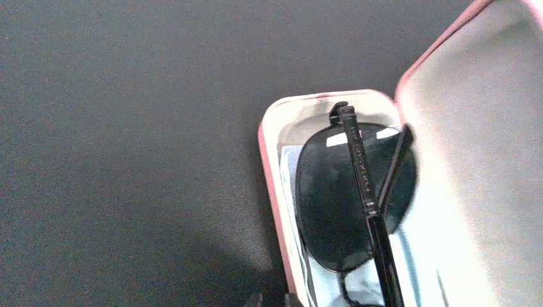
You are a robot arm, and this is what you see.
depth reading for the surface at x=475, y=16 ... 10 cm
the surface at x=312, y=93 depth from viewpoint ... 15 cm
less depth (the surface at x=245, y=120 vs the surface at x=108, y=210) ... The surface at x=108, y=210
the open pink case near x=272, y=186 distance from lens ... 11 cm
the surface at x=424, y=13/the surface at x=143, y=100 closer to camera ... The surface at x=143, y=100
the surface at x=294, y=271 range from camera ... 11 cm
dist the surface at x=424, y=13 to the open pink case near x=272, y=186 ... 18 cm
